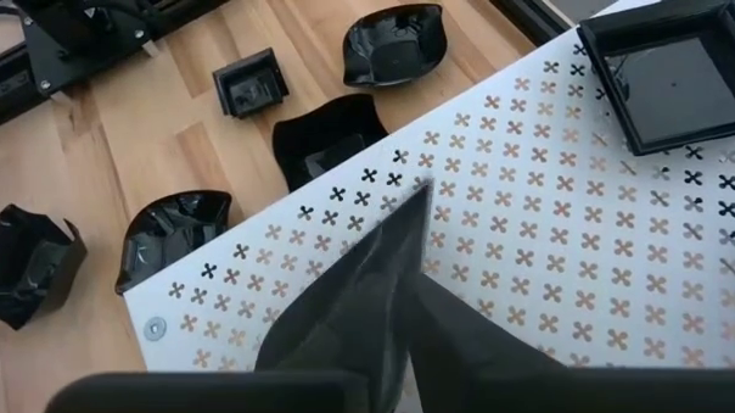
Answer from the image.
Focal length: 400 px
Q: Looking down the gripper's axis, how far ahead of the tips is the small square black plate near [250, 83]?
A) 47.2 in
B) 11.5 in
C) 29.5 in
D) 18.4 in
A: B)
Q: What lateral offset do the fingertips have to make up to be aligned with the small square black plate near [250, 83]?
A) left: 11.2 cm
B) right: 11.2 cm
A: A)
